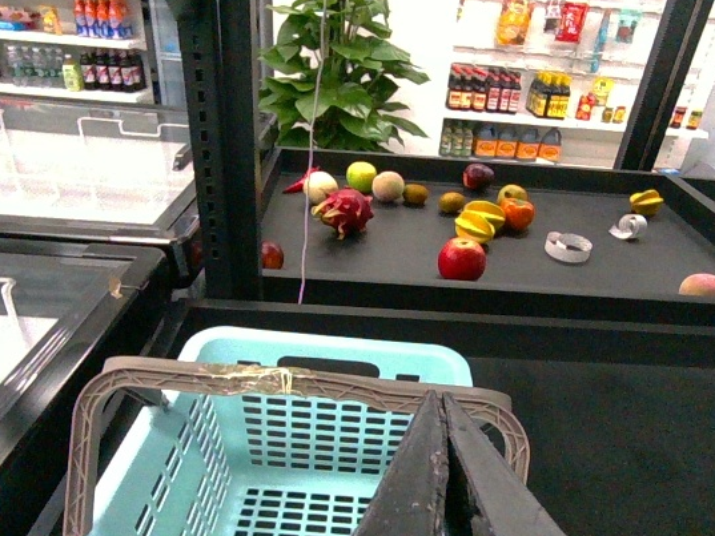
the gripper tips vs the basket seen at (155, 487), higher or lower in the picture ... Higher.
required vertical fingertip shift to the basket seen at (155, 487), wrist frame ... 27.0 cm down.
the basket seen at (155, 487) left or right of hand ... Left.
